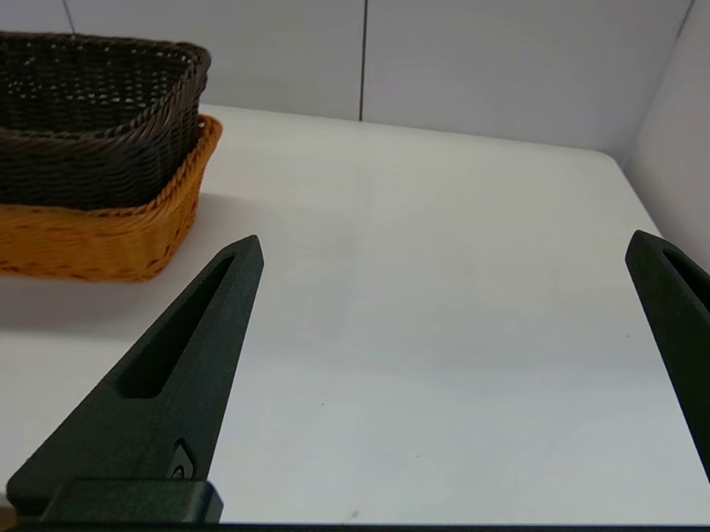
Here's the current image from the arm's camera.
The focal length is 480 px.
Is the spot at (365, 479) or the spot at (523, 362) the nearer one? Use a full sentence. -> Checking the spot at (365, 479) against the spot at (523, 362), the one with less depth is the spot at (365, 479).
Out of the spot at (285, 38) and the spot at (248, 377), which is closer in? Use a full sentence. -> Measured from the camera, the closer of the spot at (285, 38) and the spot at (248, 377) is the spot at (248, 377).
Which is nearer to us in this shot, the spot at (265, 408) or the spot at (487, 72)? Use a full sentence. -> Of the spot at (265, 408) and the spot at (487, 72), the lower depth value goes to the spot at (265, 408).
distance camera the spot at (555, 60)
Use a full sentence. -> In camera coordinates, the spot at (555, 60) has a depth of 57.1 centimeters.
how far away is the spot at (248, 377) from the spot at (487, 72)
Use a full sentence. -> The distance separating the spot at (487, 72) and the spot at (248, 377) is roughly 48.3 centimeters.
